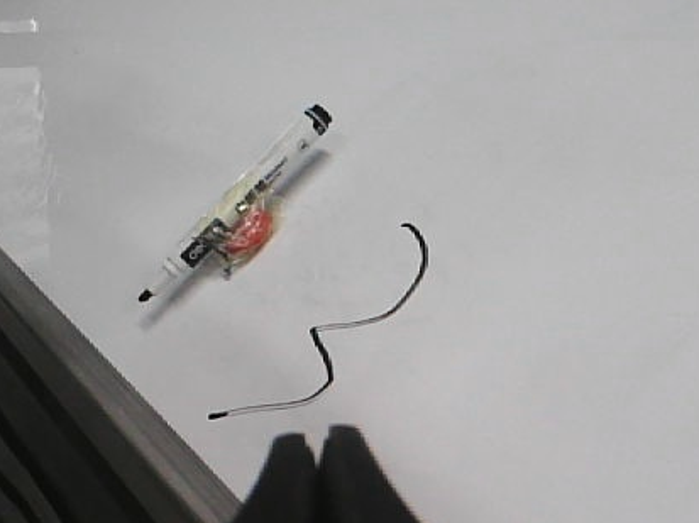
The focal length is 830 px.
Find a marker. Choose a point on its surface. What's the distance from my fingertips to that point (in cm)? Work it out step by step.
Where the fingertips would meet: pixel (326, 491), depth: about 11.7 cm
Marker: pixel (290, 148), depth: about 42.8 cm
Forward = object depth - fingertip depth = 42.8 - 11.7 = 31.1 cm
Right of the fingertips: about -1.7 cm
Down from the fingertips: about -9.3 cm
Straight-line distance = sqrt(forward^2 + right^2 + down^2) = sqrt(31.1^2 + (-1.7)^2 + (-9.3)^2) = 32.5 cm
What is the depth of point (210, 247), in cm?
42.3
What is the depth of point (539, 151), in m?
0.386
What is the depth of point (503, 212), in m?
0.375
